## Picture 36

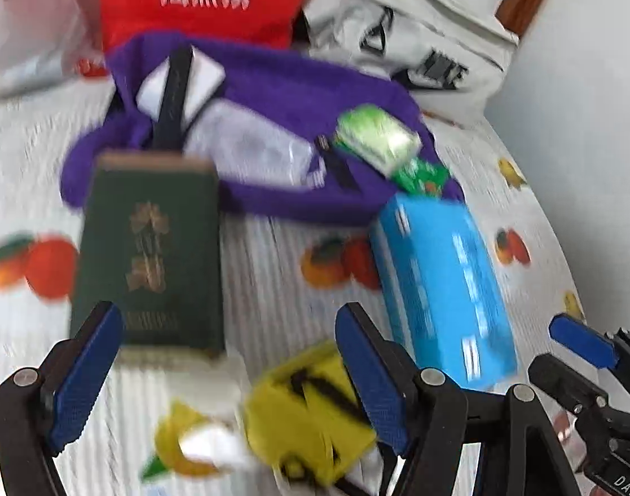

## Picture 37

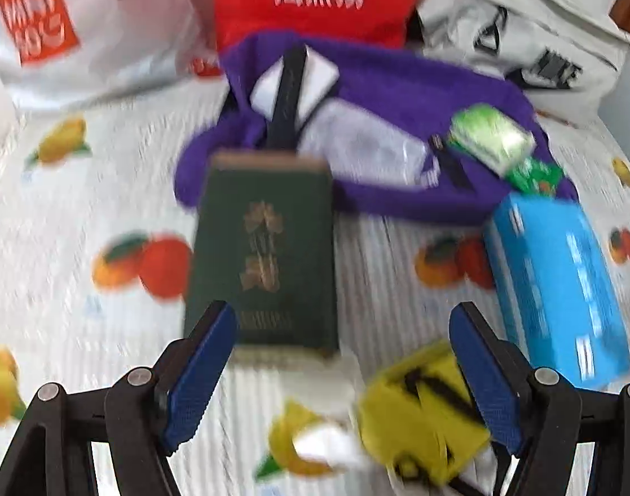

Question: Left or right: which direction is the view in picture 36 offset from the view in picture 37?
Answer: right

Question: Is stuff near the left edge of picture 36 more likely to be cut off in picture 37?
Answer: no

